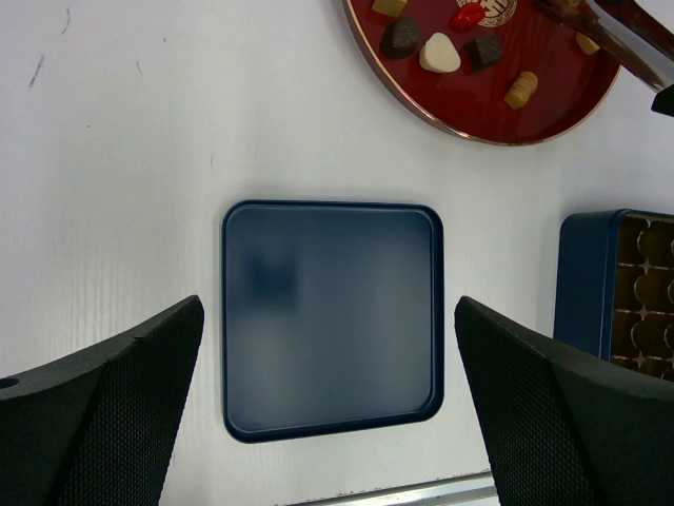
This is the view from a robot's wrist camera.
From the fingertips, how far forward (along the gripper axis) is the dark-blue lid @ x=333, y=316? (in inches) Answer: It's 3.8 inches.
